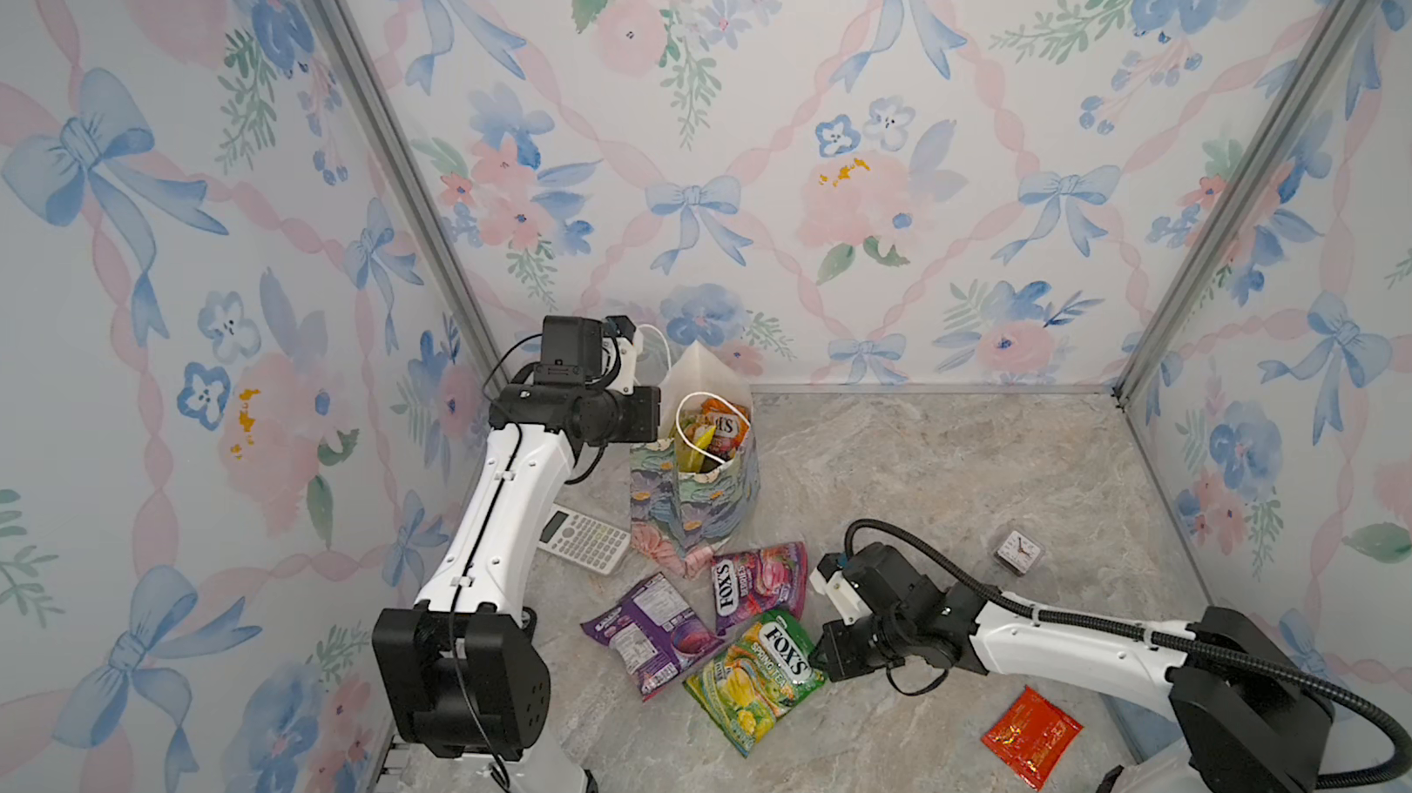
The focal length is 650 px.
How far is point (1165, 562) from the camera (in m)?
1.004
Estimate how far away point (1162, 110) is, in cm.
88.3
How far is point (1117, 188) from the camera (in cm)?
96.8
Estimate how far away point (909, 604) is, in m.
0.671
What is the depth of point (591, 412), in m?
0.620
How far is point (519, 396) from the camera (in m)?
0.588
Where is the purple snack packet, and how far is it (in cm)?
(654, 631), 89.1 cm
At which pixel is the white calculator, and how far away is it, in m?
(597, 545), 1.001 m
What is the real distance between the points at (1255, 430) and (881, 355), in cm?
58.6
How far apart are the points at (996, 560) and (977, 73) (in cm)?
67.8
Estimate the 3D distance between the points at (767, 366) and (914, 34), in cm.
58.2
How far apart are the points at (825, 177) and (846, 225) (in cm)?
8.6
